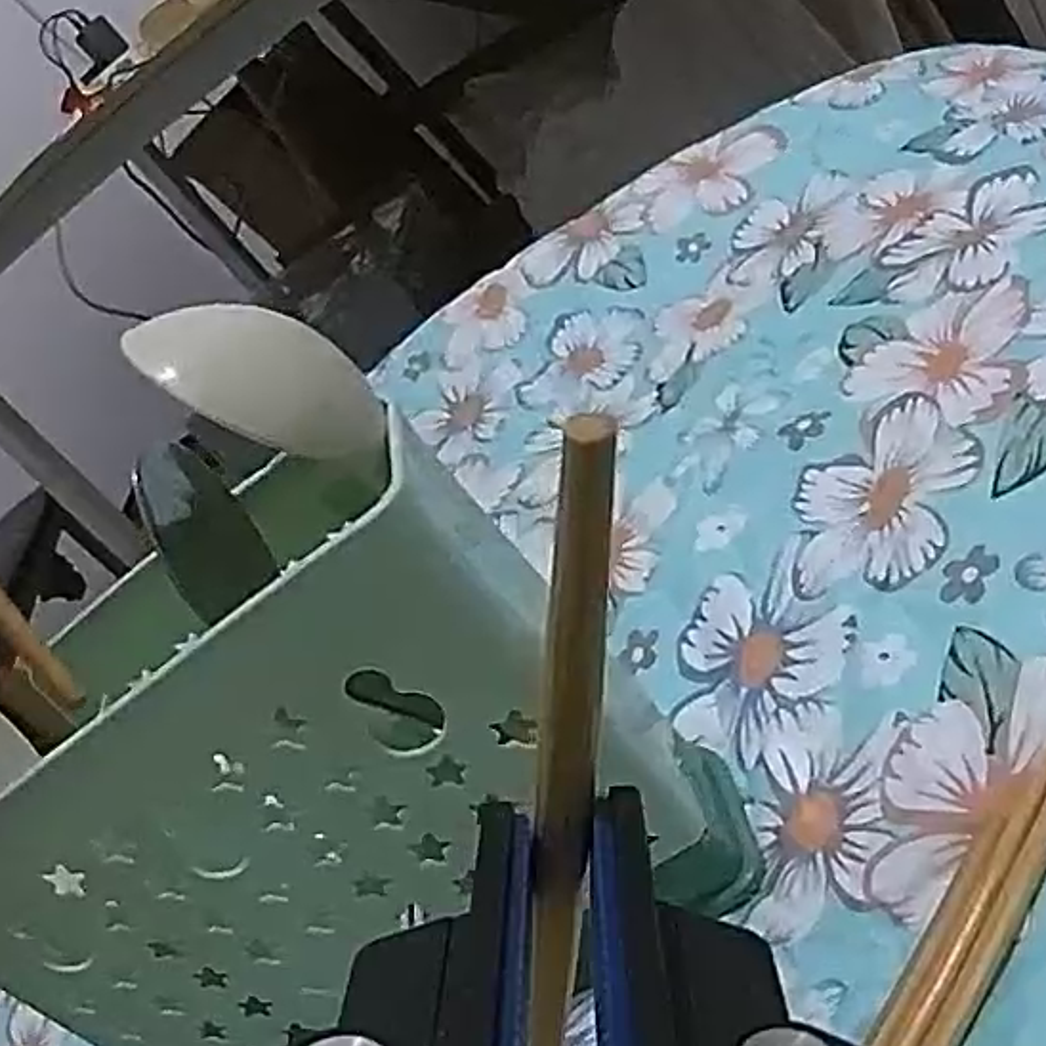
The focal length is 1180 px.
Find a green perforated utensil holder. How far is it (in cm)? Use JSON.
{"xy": [271, 793], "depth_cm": 25.0}
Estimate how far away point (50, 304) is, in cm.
196.1
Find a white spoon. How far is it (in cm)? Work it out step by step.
Location: (251, 371)
Endpoints: (146, 322), (385, 428)
Size in the image = sqrt((385 - 146)**2 + (428 - 322)**2) = 261 px
Physical size ~ 5.5 cm
Distance from the camera = focal length * physical size / size in the image = 1180 * 5.5 / 261 = 24.9 cm
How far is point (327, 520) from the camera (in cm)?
28.3
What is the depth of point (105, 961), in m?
0.274
